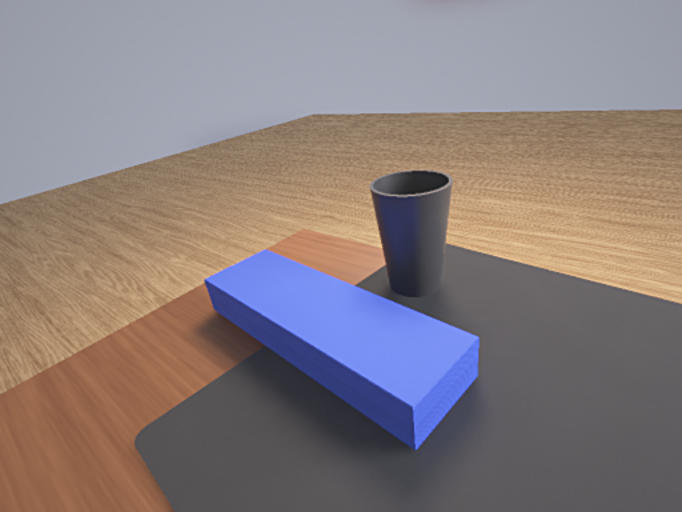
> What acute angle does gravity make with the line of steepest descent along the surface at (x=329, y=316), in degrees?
approx. 90°
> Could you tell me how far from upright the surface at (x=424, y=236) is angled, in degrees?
approx. 6°
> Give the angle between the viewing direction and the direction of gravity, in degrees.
approx. 62°
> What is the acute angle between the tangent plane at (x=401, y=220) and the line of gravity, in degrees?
approx. 6°
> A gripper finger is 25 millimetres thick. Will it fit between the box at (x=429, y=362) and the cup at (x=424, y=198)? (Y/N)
Y
